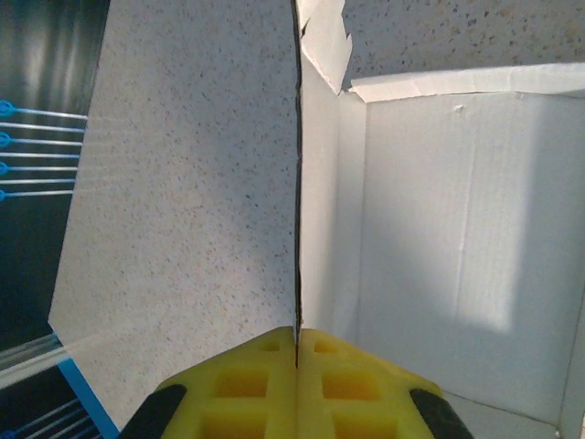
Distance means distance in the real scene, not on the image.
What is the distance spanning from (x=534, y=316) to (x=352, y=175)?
0.136 m

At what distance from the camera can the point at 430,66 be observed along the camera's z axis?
0.217m

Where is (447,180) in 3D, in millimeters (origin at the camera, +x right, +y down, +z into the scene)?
(94, -23, 214)

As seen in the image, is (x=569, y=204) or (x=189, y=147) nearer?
(x=569, y=204)

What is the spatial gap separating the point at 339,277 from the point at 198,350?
213 millimetres

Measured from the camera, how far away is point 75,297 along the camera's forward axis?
526 mm

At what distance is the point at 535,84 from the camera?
17.9 centimetres

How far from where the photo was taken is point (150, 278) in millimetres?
412

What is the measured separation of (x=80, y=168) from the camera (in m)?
0.466

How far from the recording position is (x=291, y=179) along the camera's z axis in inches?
11.24

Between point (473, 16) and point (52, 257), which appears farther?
point (52, 257)

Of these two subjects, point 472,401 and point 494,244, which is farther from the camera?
point 472,401

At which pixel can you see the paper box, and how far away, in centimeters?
(457,229), 21.5 centimeters

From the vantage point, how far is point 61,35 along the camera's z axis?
371 mm

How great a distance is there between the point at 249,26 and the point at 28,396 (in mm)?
646

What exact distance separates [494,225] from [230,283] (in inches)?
9.01

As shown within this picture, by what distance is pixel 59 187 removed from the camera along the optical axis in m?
0.470

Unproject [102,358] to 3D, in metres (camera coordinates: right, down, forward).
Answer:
(-0.271, 0.199, 0.504)
